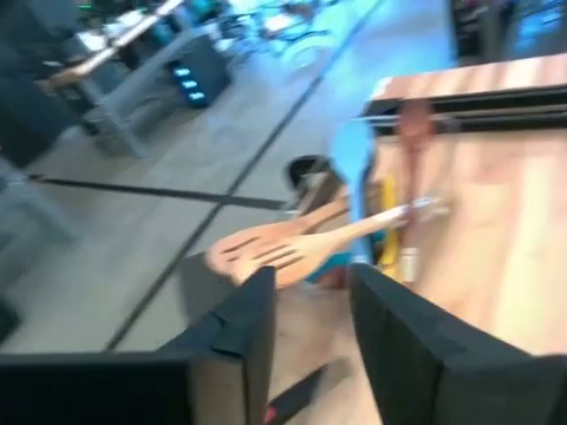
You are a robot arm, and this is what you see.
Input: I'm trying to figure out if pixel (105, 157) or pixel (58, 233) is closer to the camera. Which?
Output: Pixel (58, 233).
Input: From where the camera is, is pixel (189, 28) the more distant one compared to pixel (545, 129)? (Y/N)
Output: Y.
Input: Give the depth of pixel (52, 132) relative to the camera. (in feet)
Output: ~15.0 ft.
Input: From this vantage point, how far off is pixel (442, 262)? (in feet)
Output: ~1.4 ft.
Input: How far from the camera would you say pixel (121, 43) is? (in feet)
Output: ~9.9 ft.
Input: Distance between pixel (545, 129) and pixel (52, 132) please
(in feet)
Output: ~17.0 ft.
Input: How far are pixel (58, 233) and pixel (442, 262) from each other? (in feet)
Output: ~10.7 ft.
